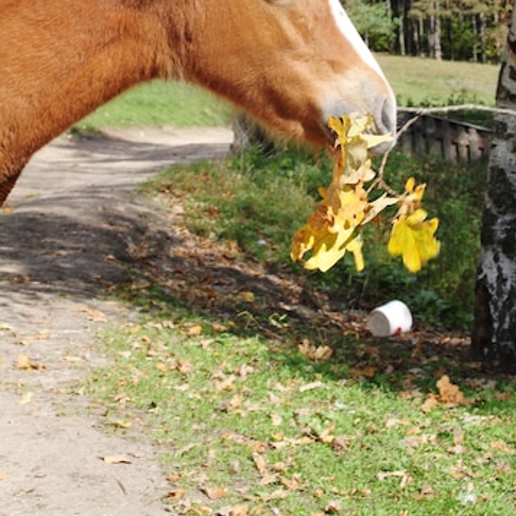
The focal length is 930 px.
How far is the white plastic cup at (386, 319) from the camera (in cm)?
647.7
